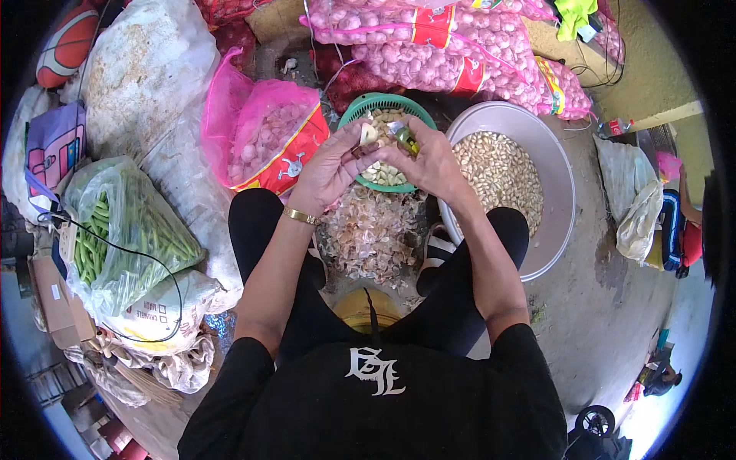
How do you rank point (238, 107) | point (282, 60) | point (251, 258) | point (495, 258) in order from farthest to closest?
point (282, 60) → point (238, 107) → point (251, 258) → point (495, 258)

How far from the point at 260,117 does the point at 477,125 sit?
2.357ft

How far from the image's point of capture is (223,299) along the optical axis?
61.1 cm

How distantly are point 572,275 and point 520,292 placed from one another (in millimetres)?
959

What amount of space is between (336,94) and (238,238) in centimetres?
60.2

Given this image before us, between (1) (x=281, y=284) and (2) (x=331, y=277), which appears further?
(2) (x=331, y=277)

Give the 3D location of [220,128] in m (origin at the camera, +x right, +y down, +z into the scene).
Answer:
(-0.324, -0.237, 0.445)

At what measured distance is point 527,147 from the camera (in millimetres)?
716

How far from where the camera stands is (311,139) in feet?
1.611

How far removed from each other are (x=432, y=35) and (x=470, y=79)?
0.717 feet

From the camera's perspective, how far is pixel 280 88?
48.9 cm

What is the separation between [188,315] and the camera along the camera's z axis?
1.323 feet

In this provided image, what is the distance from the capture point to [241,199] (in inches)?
14.45

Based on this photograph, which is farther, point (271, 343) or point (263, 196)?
point (263, 196)

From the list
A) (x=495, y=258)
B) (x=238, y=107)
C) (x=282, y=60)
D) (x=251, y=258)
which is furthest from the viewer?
(x=282, y=60)

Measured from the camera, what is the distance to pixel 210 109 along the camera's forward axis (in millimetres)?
413

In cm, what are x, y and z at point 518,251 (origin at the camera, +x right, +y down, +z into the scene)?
(27.8, 3.7, 34.5)

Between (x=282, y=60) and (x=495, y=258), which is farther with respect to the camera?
(x=282, y=60)

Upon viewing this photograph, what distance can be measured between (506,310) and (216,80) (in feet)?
2.462

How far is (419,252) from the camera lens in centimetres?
79.9

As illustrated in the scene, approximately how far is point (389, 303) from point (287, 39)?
1.059 metres

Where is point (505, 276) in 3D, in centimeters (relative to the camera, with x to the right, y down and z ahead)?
(21.0, 6.6, 29.1)

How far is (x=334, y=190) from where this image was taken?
329mm
